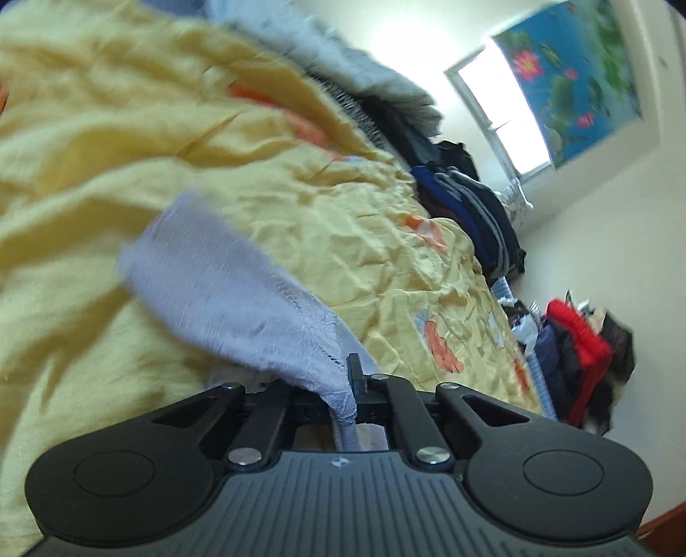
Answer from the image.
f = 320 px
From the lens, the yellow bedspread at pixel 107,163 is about 4 inches away.
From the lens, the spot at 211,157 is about 7 inches away.
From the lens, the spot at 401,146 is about 28 inches away.
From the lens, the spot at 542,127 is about 68 inches away.
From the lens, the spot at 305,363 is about 4 inches away.
